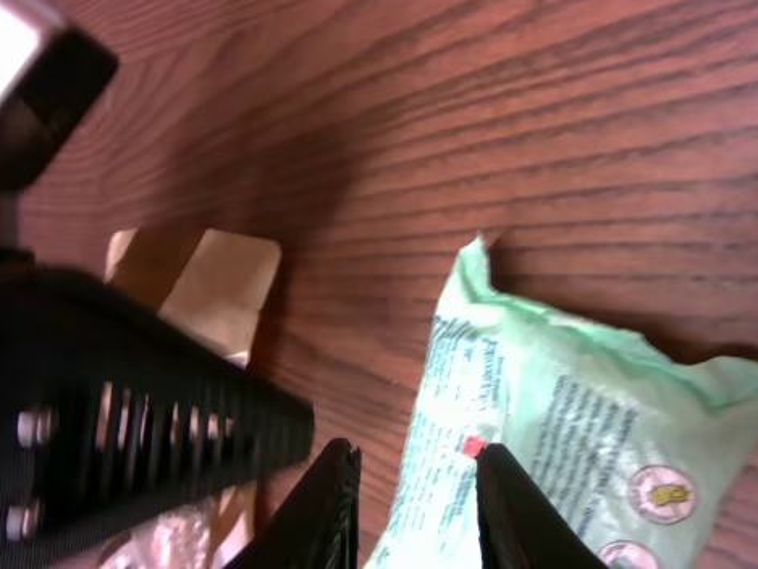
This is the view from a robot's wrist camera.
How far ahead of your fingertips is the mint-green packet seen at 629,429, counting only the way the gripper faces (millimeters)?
14
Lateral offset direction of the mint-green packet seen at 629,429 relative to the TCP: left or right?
right
